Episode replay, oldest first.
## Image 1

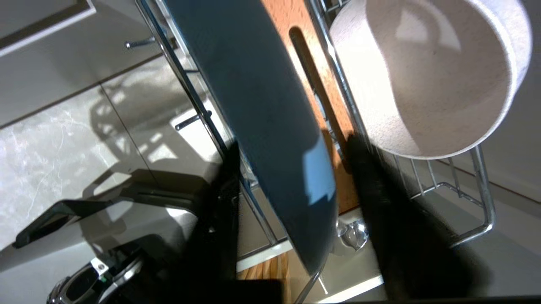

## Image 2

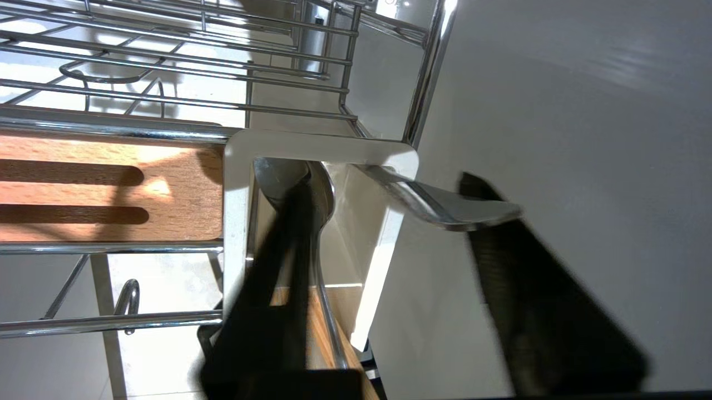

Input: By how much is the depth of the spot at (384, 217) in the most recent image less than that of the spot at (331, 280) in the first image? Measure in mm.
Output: 69 mm
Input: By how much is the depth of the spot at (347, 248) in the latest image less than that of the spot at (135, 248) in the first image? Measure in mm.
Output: 349 mm
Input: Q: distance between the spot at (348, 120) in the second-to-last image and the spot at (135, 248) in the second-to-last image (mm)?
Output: 539 mm
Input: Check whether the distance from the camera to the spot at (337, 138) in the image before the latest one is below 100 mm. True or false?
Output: False
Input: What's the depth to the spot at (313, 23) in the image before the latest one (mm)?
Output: 174 mm
